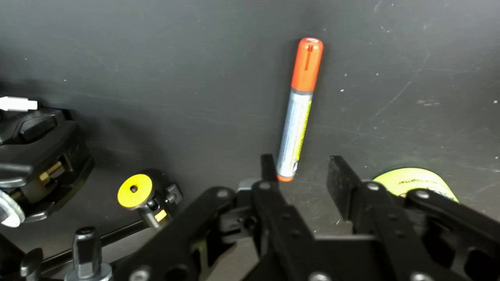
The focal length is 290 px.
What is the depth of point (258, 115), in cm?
25.4
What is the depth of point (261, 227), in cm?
10.2
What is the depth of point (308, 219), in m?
0.322
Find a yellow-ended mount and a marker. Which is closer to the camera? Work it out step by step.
Yellow-ended mount: at (136, 192), depth ≈ 26.6 cm
Marker: at (309, 51), depth ≈ 20.7 cm
Depths: 20.7 < 26.6
Closer: marker
